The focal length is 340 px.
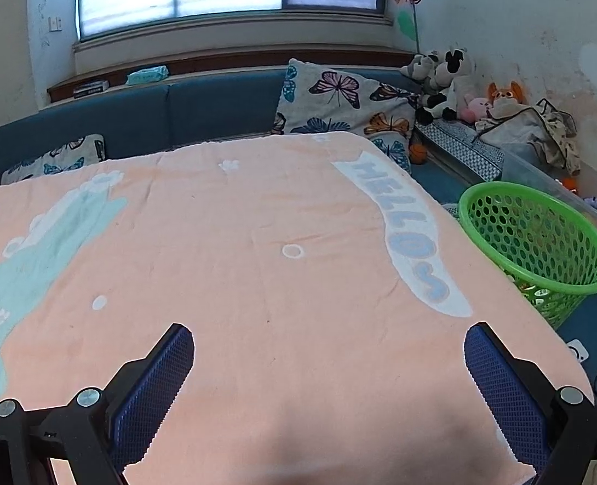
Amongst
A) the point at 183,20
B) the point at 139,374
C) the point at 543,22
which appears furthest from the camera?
the point at 183,20

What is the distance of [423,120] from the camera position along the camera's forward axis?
1.36 metres

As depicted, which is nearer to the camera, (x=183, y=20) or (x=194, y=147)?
(x=194, y=147)

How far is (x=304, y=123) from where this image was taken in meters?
1.27

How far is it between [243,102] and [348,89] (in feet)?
1.43

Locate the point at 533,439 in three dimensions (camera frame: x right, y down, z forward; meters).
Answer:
(0.056, 0.050, 0.057)

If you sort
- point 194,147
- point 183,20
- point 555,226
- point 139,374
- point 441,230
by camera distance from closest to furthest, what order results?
1. point 139,374
2. point 441,230
3. point 555,226
4. point 194,147
5. point 183,20

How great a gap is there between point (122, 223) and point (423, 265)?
16.03 inches

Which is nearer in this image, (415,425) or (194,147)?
(415,425)

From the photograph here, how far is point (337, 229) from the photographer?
0.42 m

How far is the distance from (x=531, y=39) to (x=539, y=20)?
0.09m

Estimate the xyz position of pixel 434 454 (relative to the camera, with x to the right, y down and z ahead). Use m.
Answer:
(0.094, 0.154, 0.194)

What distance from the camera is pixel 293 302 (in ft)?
1.06

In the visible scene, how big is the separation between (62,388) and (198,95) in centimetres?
128.2

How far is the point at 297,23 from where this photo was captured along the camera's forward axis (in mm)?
1752

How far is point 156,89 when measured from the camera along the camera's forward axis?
1.21 m

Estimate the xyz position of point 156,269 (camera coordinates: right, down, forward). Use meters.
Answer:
(-0.164, 0.031, 0.364)

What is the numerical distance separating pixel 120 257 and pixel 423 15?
1.89 meters

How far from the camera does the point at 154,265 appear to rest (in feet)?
1.21

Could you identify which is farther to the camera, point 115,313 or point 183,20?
point 183,20

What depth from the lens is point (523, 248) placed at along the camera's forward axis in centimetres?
53.5

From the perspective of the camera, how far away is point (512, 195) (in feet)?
1.65

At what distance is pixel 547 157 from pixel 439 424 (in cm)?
108.5
